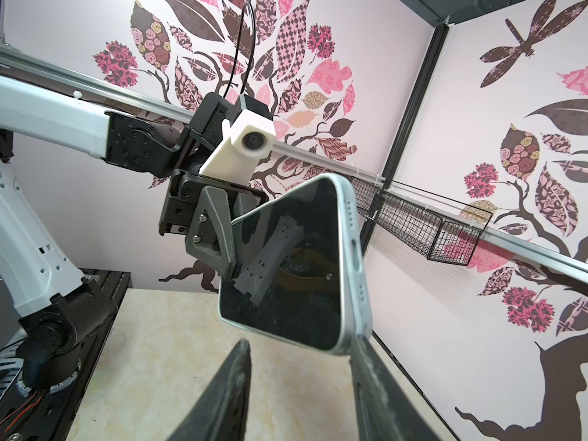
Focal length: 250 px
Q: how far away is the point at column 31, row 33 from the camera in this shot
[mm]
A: 492 mm
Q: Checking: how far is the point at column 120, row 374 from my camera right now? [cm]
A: 45.2 cm
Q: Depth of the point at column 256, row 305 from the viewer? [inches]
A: 6.2 in
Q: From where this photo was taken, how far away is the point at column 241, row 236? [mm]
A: 197 mm
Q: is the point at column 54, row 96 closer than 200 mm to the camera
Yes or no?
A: No
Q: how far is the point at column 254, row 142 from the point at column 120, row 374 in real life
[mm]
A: 475 mm
